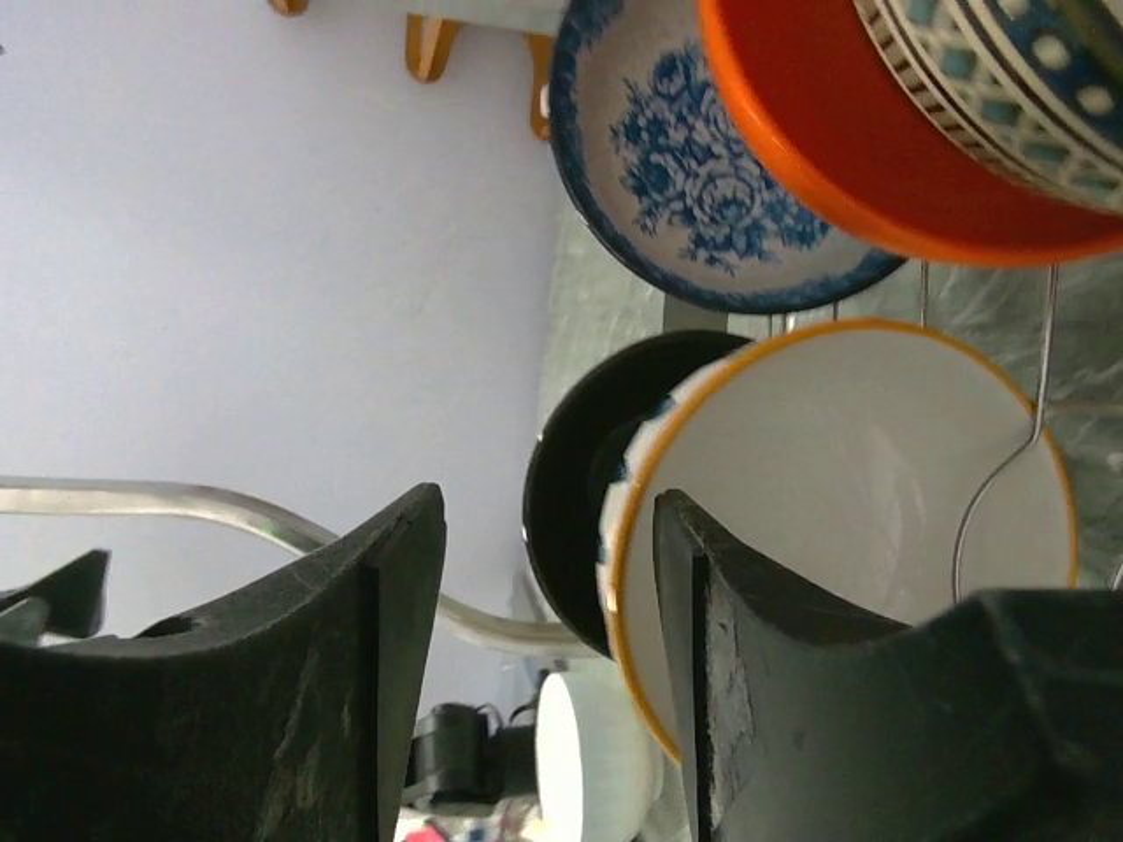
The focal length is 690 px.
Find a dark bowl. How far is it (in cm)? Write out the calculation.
Location: (593, 421)
Opposite edges: (549, 604), (667, 334)
Span in the image = sqrt((667 - 549)^2 + (604 - 334)^2) = 295 px
True span: about 9.2 cm
Depth = focal length * true span / span in the image = 690 * 9.2 / 295 = 21.5 cm
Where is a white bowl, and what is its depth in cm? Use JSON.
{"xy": [839, 442], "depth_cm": 16.3}
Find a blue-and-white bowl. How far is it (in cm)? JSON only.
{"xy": [664, 179], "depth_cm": 23.5}
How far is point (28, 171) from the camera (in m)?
0.677
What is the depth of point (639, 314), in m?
0.522
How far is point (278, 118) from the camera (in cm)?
72.0
